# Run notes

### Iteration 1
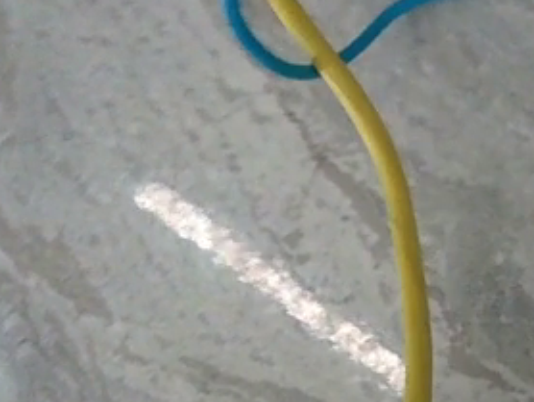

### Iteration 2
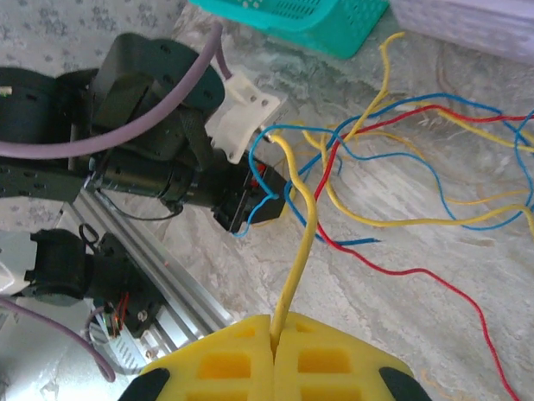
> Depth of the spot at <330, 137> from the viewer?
375 mm
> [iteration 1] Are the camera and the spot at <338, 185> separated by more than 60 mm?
Yep
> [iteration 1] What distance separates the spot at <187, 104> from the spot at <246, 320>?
34 mm
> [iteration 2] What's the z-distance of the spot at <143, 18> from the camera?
678 mm
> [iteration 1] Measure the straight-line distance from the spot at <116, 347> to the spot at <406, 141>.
61 mm
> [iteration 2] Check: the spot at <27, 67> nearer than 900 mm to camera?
Yep
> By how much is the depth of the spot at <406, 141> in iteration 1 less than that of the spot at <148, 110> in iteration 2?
105 mm
